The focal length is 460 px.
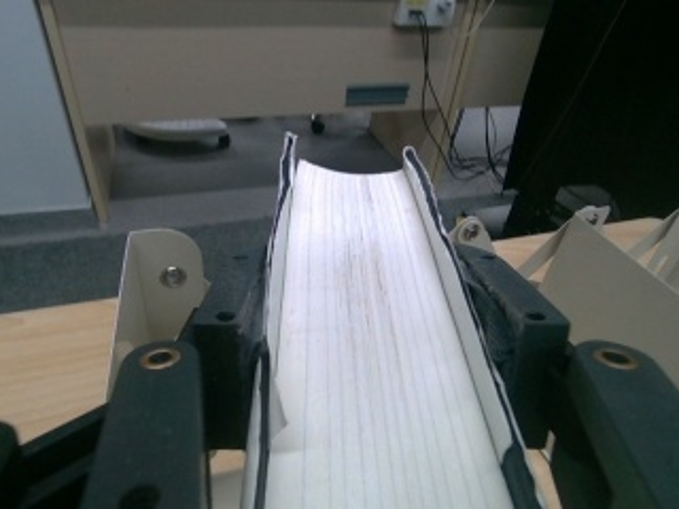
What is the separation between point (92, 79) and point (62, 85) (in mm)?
78

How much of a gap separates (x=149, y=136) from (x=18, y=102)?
65.0 centimetres

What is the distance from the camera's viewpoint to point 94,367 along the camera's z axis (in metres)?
0.31

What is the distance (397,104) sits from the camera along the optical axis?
1.58 m

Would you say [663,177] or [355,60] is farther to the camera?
[355,60]

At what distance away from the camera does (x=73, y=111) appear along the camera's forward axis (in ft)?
4.06

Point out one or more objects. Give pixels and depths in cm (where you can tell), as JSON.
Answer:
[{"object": "desk", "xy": [287, 54], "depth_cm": 135.2}, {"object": "book", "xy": [382, 340]}]

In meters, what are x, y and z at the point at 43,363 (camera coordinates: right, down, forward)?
(-0.206, 0.076, 0.307)

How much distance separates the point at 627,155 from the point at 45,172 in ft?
5.64

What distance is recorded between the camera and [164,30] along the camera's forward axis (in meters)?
1.20

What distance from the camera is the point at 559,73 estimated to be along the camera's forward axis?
4.401ft

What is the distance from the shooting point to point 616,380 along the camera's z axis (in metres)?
0.07

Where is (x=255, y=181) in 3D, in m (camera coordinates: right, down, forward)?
(-0.327, -0.283, 1.768)

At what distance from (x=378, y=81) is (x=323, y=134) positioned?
685mm

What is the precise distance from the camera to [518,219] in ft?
5.18

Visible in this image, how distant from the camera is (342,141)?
6.982 feet

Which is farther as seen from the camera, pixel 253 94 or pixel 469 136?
pixel 469 136
